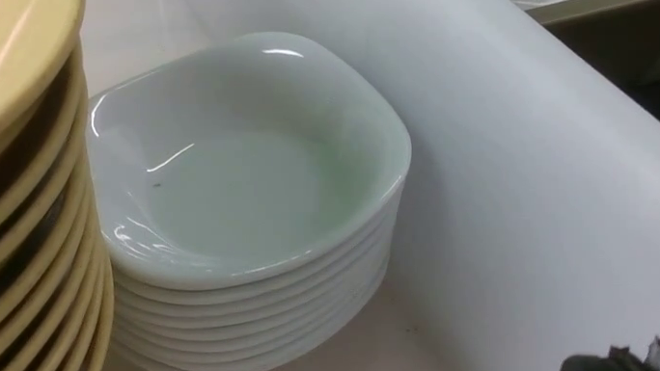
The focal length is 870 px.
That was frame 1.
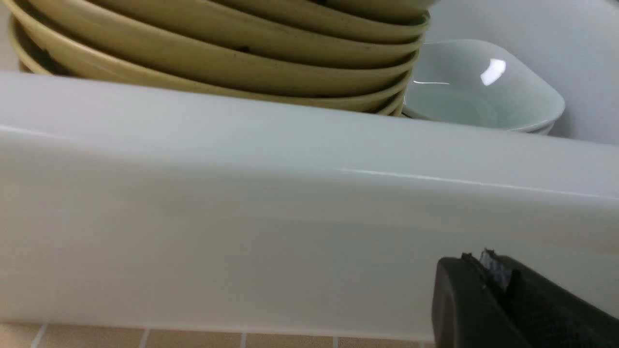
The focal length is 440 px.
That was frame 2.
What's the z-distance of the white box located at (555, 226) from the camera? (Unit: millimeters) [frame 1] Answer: 282
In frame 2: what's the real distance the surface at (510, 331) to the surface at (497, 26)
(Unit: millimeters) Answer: 393
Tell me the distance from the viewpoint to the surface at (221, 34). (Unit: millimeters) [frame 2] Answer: 156
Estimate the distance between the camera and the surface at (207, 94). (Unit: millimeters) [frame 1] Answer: 375
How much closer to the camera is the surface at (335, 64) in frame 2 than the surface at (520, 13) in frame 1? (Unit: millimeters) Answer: 121
